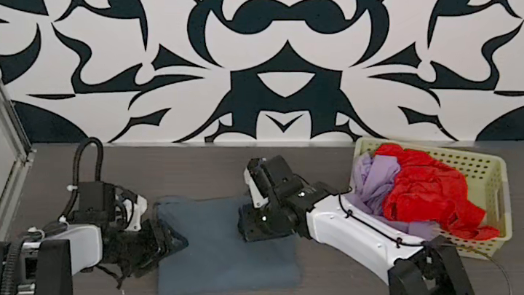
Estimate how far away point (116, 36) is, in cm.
106.7
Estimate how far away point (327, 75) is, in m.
1.15
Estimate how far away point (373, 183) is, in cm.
106.9
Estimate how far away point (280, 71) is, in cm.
113.0
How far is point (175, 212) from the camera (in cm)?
108.1
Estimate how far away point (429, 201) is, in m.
0.96
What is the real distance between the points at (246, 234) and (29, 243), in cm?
43.0
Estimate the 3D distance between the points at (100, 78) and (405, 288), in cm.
80.4
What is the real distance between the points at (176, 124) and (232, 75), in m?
0.18
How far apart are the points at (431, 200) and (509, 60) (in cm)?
39.1
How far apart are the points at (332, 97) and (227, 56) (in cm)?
24.3
